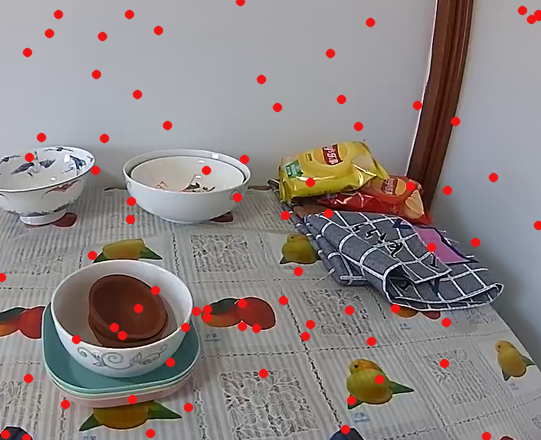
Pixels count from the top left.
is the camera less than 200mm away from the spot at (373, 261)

No

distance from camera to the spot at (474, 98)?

~755mm

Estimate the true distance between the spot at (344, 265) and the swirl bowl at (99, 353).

~347mm

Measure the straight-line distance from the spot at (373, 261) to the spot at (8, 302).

~441mm

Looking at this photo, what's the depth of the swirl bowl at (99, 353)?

~273mm

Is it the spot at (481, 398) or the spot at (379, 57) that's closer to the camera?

The spot at (481, 398)

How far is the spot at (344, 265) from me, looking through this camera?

~534mm

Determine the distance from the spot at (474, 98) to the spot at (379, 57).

~210mm

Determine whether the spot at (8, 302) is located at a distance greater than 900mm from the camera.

No

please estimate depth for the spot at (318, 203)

~726mm

